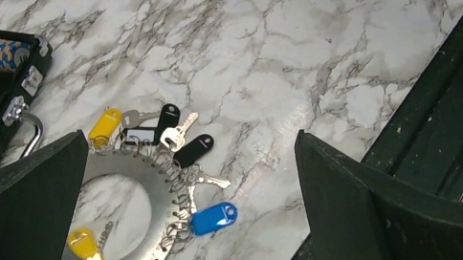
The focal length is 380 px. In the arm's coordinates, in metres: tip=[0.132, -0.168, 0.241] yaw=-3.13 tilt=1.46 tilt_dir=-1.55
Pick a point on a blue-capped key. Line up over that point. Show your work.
Blue-capped key: at (207, 221)
Where the gripper would land: (221, 252)
Offset right in the image ≈ -0.012 m
Offset up in the image ≈ 0.027 m
Image right, in the arm's axes = (cos(yaw), sin(yaw)) = (cos(-3.13), sin(-3.13)) = (-1.000, -0.012)
Image up, in the arm's axes = (-sin(yaw), cos(yaw)) = (0.012, -1.000)
Move = offset right × image right + offset up × image up = -0.012 × (-1.000, -0.012) + 0.027 × (0.012, -1.000) = (0.012, -0.027) m
Goal = tip + move = (0.132, -0.168) + (0.012, -0.027) = (0.144, -0.195) m
Distance to move = √(0.012² + (-0.027)²) = 0.030 m
Lined up before moving (within 0.02 m)? 0.030 ≥ 0.02, so no
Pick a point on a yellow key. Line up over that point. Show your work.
Yellow key: at (102, 130)
Where the gripper would land: (221, 252)
Offset right in the image ≈ -0.127 m
Offset up in the image ≈ 0.126 m
Image right, in the arm's axes = (cos(yaw), sin(yaw)) = (cos(-3.13), sin(-3.13)) = (-1.000, -0.012)
Image up, in the arm's axes = (-sin(yaw), cos(yaw)) = (0.012, -1.000)
Move = offset right × image right + offset up × image up = -0.127 × (-1.000, -0.012) + 0.126 × (0.012, -1.000) = (0.129, -0.124) m
Goal = tip + move = (0.132, -0.168) + (0.129, -0.124) = (0.261, -0.292) m
Distance to move = √(0.129² + (-0.124)²) = 0.179 m
Lined up before moving (within 0.02 m)? 0.179 ≥ 0.02, so no
